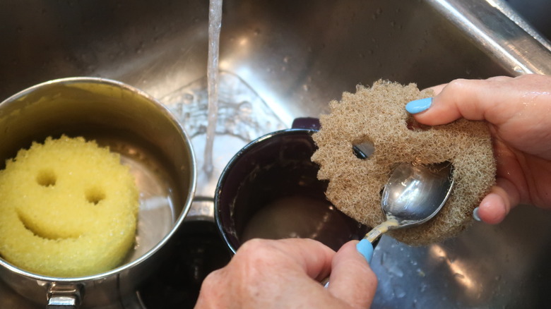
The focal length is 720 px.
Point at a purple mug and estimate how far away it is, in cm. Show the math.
Position in the image: (279, 193)
Opposite edges: (224, 169), (368, 228)
Apparent size = √((368 - 224)² + (228 - 169)²) = 156 px
Real size ≈ 10.0 cm
Depth = focal length · real size / apparent size = 720 · 10.0 / 156 = 46.2 cm
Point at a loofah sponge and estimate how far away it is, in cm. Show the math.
Position in the image: (396, 148)
Opposite edges: (320, 130), (488, 189)
Apparent size = √((488 - 320)² + (189 - 130)²) = 178 px
Real size ≈ 9.8 cm
Depth = focal length · real size / apparent size = 720 · 9.8 / 178 = 39.6 cm
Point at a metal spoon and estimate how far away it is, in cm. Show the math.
Position in the image: (412, 197)
Opposite edges: (321, 281), (450, 163)
Apparent size = √((450 - 321)² + (281 - 163)²) = 175 px
Real size ≈ 9.6 cm
Depth = focal length · real size / apparent size = 720 · 9.6 / 175 = 39.5 cm
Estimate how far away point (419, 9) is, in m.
0.49
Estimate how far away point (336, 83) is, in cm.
55.9
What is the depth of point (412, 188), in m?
0.40
